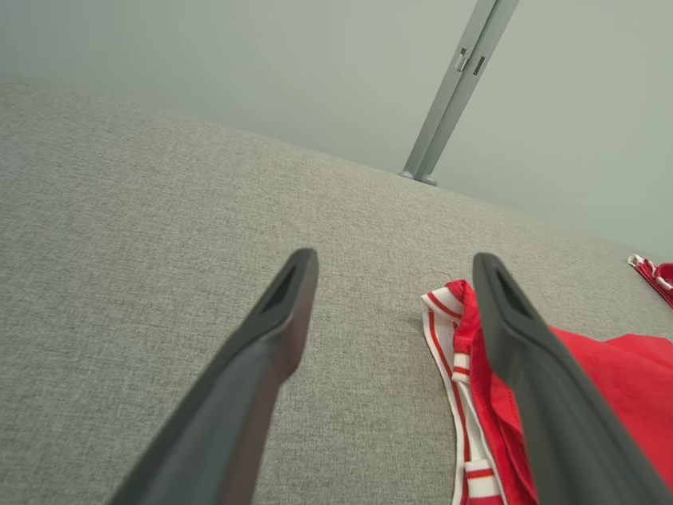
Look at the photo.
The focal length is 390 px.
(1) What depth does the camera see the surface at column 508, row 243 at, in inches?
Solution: 14.5 in
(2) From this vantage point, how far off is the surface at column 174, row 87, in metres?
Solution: 0.598 m
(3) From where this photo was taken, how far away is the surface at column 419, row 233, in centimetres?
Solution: 32.8 cm
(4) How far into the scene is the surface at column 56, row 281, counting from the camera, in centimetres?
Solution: 20.4 cm
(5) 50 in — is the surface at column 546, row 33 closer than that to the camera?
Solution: Yes
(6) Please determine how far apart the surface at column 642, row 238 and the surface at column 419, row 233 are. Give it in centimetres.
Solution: 73.7 cm
